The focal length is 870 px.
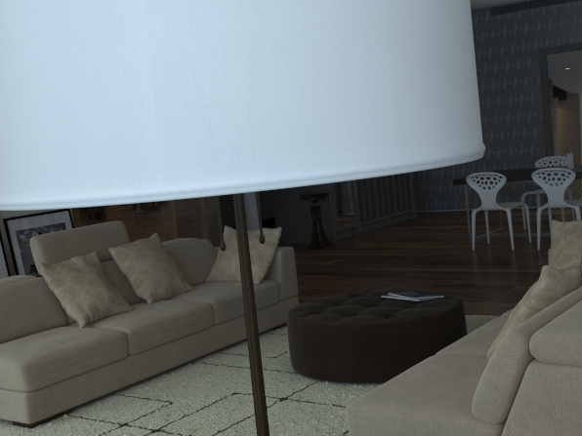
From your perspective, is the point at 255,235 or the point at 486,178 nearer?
the point at 255,235

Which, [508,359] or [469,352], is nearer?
[508,359]

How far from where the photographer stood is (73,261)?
218 inches

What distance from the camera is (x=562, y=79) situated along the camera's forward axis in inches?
487

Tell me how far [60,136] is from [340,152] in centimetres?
31

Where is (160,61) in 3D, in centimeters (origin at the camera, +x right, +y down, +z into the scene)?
(-14, -16, 90)

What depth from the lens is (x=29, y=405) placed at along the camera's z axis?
14.8 feet

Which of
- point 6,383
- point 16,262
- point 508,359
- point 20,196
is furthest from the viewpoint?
point 16,262

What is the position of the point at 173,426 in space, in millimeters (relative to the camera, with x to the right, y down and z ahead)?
(-595, 1052, 4379)

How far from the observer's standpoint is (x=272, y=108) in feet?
2.96

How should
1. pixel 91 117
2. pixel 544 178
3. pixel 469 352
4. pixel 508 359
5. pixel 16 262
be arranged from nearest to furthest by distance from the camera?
1. pixel 91 117
2. pixel 508 359
3. pixel 469 352
4. pixel 16 262
5. pixel 544 178

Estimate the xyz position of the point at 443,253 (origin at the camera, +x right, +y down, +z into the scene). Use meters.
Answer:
(1.63, 0.37, 9.40)

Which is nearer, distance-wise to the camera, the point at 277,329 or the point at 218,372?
the point at 218,372

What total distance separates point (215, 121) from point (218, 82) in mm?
41

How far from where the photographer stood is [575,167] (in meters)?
9.96

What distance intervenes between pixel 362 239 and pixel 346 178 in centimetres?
1032

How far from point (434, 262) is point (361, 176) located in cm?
800

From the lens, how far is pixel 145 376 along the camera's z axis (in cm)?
522

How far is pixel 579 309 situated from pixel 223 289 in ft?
11.0

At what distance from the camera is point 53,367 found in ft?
15.2

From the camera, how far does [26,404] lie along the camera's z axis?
4515mm

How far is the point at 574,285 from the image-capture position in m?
3.59

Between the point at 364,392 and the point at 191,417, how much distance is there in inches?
36.4
